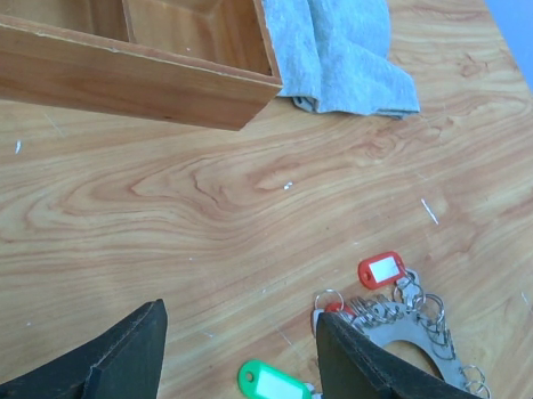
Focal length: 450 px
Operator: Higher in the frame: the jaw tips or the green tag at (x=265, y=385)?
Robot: The jaw tips
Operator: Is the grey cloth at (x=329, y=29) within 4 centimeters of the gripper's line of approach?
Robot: No
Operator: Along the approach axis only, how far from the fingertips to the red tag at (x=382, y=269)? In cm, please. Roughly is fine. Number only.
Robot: 12
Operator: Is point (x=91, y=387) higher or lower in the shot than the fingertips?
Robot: Lower
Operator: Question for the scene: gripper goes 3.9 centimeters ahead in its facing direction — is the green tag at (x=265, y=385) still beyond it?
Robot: No
